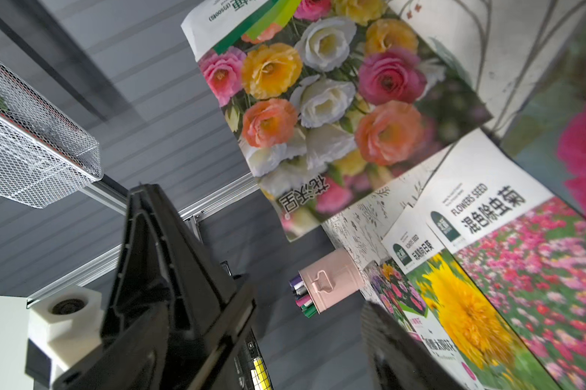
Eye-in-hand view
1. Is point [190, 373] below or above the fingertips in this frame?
In the frame, point [190, 373] is below the fingertips.
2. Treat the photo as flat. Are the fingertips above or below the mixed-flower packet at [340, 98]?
The fingertips appear below the mixed-flower packet at [340, 98] in the photo.
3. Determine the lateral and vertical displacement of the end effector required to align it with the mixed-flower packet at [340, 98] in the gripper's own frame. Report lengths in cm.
Move the gripper 3.9 cm to the right and 5.8 cm up.
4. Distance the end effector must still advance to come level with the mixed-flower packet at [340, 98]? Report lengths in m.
Roughly 0.085 m ahead of the tips.
